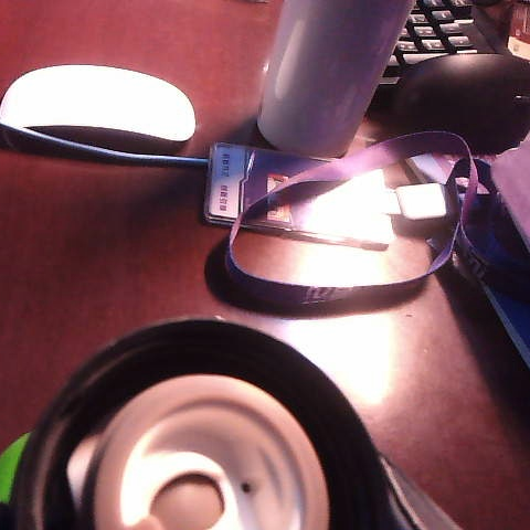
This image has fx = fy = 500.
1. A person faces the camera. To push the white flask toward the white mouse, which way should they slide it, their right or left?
right
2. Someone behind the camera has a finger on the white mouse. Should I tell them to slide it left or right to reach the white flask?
right
